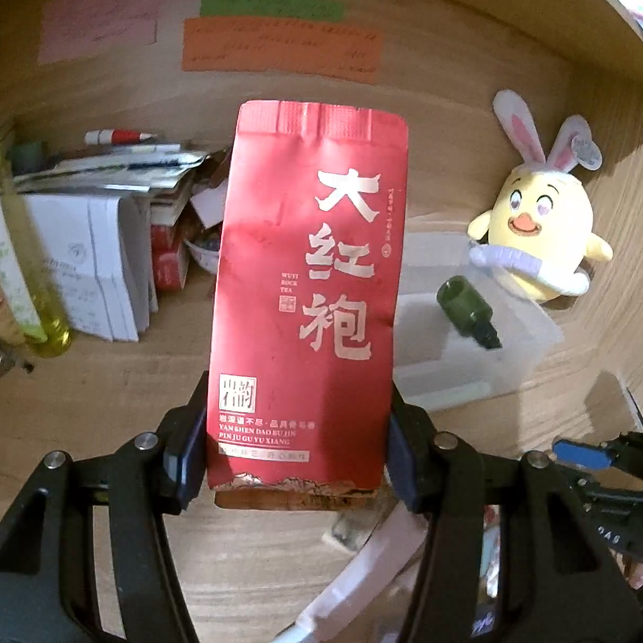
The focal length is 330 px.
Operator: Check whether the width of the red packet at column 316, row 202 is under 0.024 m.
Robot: no
